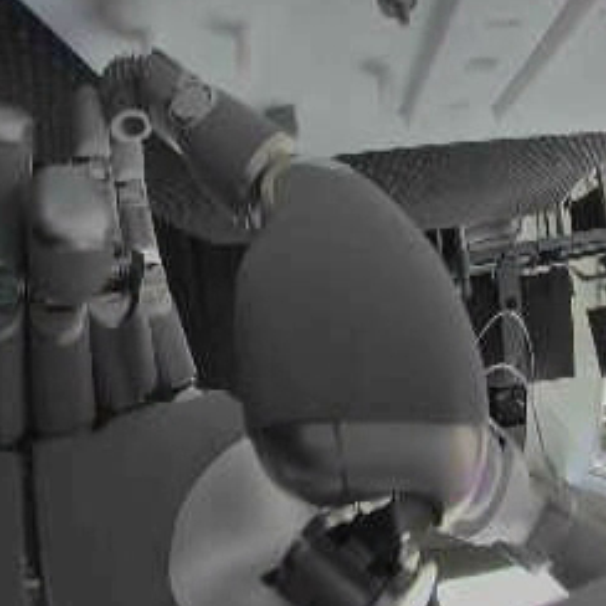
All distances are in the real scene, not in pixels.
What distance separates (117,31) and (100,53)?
0.058ft

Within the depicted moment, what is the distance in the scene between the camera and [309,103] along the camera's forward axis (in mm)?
178

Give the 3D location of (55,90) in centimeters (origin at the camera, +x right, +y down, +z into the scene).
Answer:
(-13.1, -8.9, 12.9)

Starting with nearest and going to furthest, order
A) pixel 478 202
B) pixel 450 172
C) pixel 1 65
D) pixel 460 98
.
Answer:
pixel 1 65 → pixel 460 98 → pixel 450 172 → pixel 478 202

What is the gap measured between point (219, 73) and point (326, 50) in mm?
52

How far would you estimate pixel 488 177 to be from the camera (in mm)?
351

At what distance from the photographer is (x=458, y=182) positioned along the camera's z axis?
361mm

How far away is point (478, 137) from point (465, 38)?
14.0 cm

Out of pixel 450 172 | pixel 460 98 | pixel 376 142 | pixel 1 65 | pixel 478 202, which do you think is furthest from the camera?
pixel 478 202

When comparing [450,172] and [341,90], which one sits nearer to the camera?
[341,90]

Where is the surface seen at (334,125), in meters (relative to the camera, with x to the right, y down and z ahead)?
(0.024, -0.091, 0.209)

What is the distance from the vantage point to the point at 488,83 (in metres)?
0.16

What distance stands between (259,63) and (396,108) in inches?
3.74

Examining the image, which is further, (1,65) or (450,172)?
(450,172)

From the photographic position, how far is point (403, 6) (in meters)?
0.09

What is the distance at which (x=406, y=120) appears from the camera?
19.9 centimetres

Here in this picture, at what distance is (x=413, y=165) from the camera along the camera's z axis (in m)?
0.30

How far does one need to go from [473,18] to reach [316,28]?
6.5cm

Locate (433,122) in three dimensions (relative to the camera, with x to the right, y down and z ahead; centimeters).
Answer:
(9.4, -9.1, 21.2)

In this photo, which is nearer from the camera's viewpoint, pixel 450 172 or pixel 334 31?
pixel 334 31

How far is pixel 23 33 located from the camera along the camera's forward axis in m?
0.09

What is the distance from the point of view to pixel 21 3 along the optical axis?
71mm

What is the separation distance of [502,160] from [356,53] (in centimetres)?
23.7
